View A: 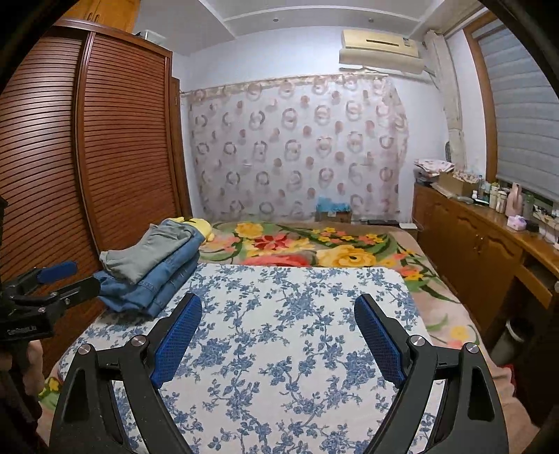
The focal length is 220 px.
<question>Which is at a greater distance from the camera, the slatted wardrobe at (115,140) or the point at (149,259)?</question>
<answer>The slatted wardrobe at (115,140).</answer>
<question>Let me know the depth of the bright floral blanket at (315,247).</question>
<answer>Approx. 122.9 cm.</answer>
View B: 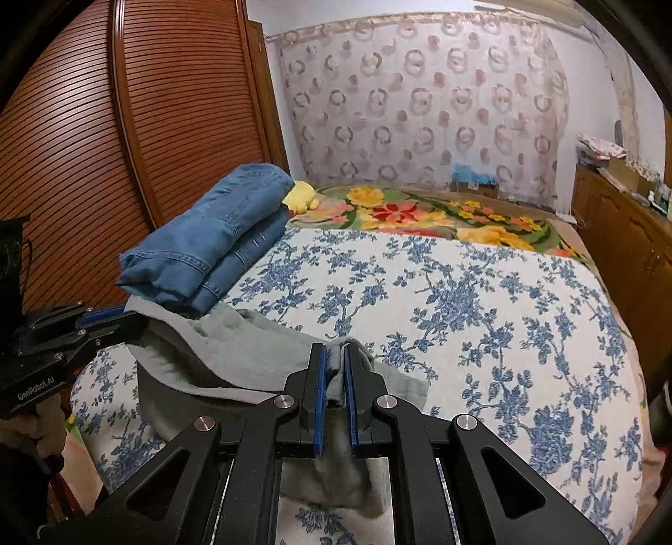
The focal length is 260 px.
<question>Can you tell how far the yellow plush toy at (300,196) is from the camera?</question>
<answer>Approx. 115.3 cm.</answer>
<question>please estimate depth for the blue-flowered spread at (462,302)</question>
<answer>Approx. 25.9 cm.</answer>
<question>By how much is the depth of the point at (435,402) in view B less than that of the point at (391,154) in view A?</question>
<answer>161.3 cm.</answer>
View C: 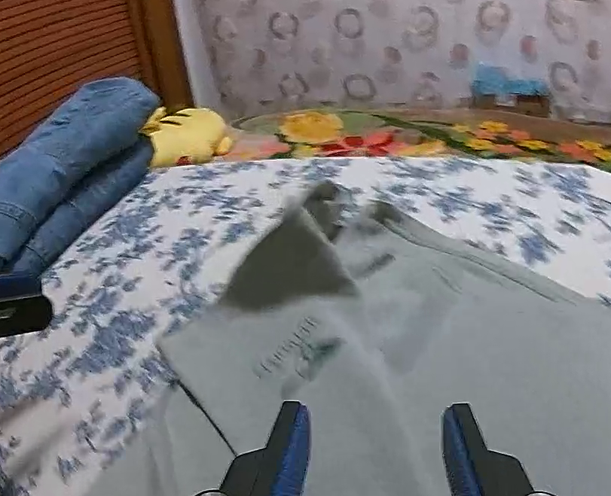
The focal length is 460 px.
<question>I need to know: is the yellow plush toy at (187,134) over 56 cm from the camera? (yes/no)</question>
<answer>Yes.</answer>
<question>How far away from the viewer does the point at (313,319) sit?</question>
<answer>Approx. 24.4 cm.</answer>
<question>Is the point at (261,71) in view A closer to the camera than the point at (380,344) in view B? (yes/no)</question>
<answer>No.</answer>
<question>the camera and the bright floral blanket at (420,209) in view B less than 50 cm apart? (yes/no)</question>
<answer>No.</answer>
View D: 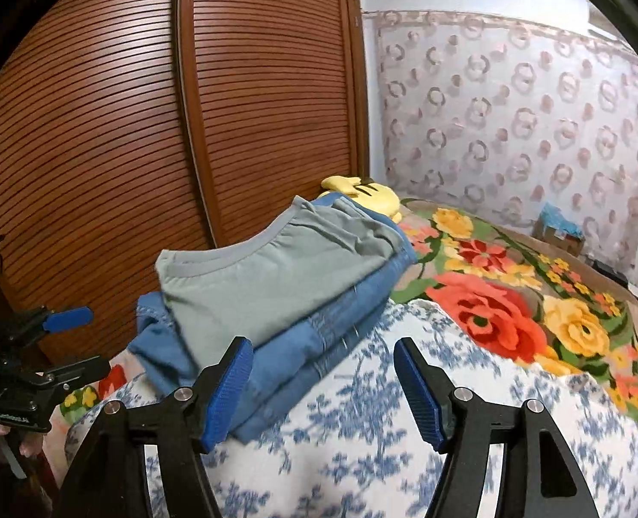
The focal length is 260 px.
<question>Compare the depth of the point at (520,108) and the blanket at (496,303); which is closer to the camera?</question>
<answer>The blanket at (496,303).</answer>
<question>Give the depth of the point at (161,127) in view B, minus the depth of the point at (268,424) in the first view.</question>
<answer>43.5 cm.</answer>
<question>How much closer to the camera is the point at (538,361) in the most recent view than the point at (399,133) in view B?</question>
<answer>121.7 cm.</answer>
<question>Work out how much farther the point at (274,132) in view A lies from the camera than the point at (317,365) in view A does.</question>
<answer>Approx. 168.4 cm.</answer>
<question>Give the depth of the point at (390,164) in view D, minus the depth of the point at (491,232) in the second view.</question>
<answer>117.8 cm.</answer>
